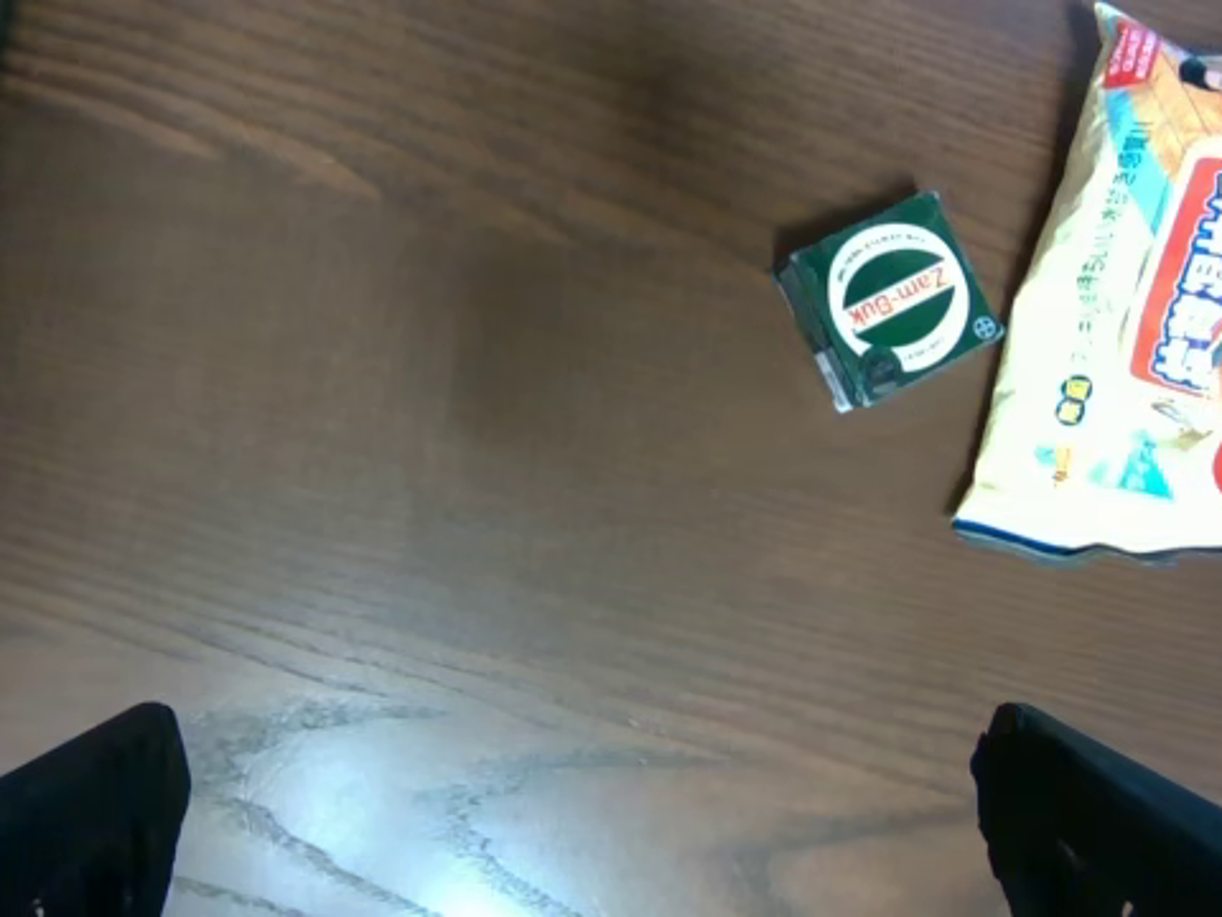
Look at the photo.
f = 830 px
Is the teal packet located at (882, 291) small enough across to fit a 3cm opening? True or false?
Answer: False
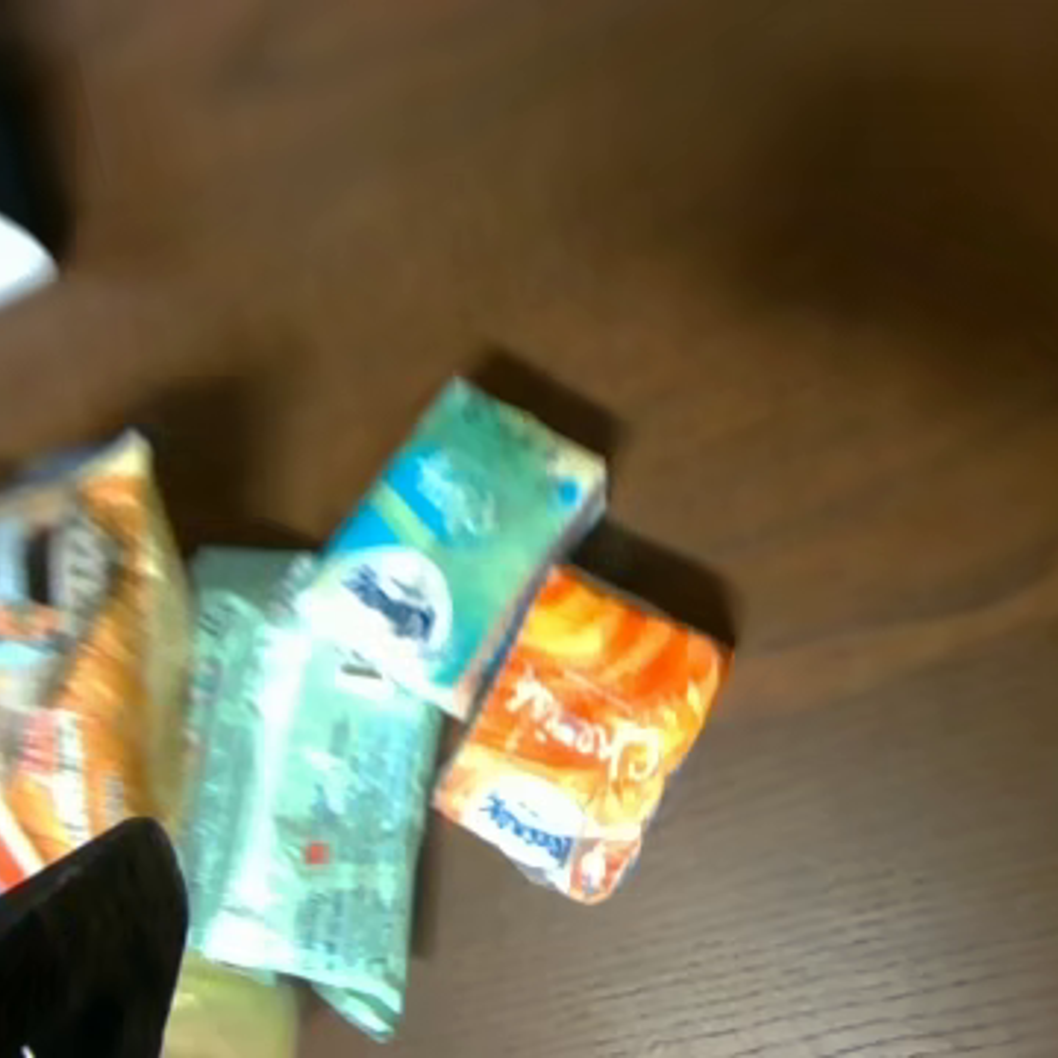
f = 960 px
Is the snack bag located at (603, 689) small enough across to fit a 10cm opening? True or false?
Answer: True
